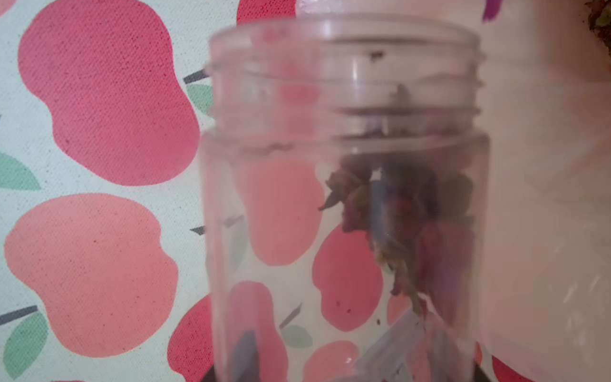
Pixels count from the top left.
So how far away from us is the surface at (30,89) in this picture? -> 32.8 centimeters
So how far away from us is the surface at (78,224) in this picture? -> 37.3 centimeters
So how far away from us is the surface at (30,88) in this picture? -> 32.8 centimeters
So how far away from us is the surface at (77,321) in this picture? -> 39.7 centimeters
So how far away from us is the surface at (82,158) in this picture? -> 35.8 centimeters
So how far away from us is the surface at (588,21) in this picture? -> 22.5 centimeters
